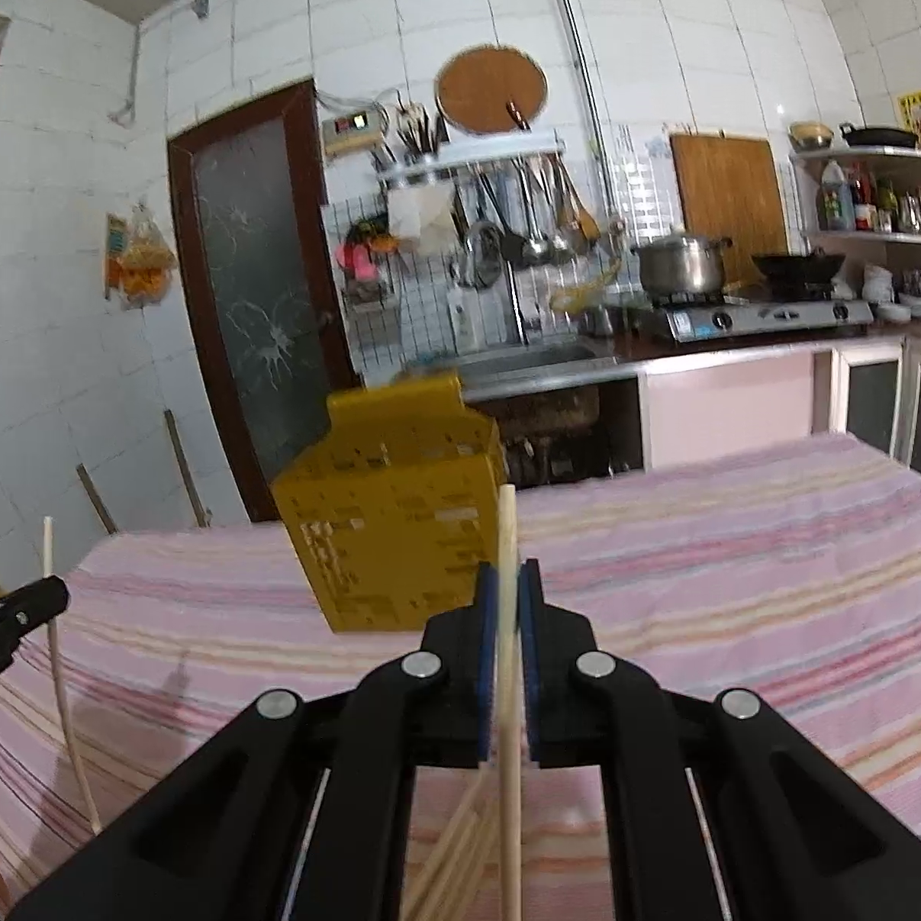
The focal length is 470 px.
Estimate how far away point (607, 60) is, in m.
1.201
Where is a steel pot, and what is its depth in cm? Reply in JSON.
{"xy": [674, 265], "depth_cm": 110.4}
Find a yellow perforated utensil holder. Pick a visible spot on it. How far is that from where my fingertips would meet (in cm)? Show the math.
Where the fingertips would meet: pixel (508, 580), depth: about 12.9 cm
Yellow perforated utensil holder: pixel (390, 509), depth: about 28.9 cm
Forward = object depth - fingertip depth = 28.9 - 12.9 = 16.0 cm
Right of the fingertips: about -7.3 cm
Down from the fingertips: about 0.0 cm
Distance = sqrt(forward^2 + right^2 + down^2) = sqrt(16.0^2 + (-7.3)^2 + 0.0^2) = 17.6 cm
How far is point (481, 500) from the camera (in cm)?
28.4
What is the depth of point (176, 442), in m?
1.592
